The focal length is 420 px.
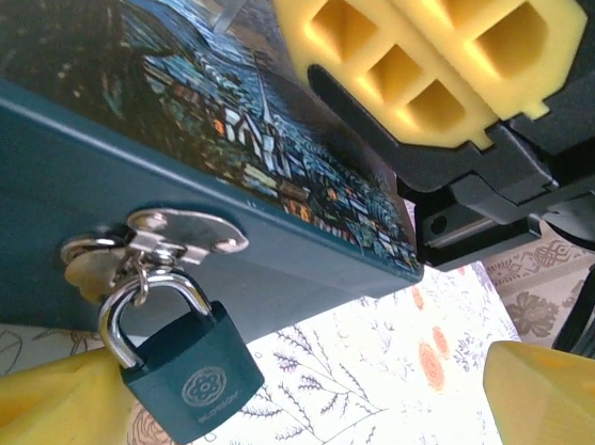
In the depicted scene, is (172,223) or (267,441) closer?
(172,223)

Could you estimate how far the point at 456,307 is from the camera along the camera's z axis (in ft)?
1.297

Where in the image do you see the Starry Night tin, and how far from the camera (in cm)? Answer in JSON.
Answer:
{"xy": [118, 167], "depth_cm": 5.7}

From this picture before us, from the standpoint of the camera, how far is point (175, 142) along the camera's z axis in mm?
64

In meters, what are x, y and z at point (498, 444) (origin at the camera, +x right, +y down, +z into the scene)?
(0.157, 0.173, 0.324)

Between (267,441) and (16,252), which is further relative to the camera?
(267,441)

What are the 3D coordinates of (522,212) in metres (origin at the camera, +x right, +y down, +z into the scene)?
(0.051, -0.002, 0.092)

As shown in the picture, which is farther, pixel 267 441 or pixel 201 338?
pixel 267 441

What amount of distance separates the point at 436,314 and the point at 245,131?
1.005ft

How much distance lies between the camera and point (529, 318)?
60.0 centimetres

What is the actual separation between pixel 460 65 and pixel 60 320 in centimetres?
10.8

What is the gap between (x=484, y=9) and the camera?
63mm

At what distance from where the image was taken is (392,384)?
236mm

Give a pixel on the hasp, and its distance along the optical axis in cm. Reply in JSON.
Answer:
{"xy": [176, 233], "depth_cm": 7.2}

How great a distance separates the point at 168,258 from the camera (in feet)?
0.257

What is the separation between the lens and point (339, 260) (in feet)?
0.312

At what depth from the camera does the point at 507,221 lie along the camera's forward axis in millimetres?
96

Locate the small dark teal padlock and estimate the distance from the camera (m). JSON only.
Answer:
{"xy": [179, 367], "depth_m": 0.083}

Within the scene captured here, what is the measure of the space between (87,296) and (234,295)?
0.127 feet

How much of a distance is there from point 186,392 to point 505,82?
84mm
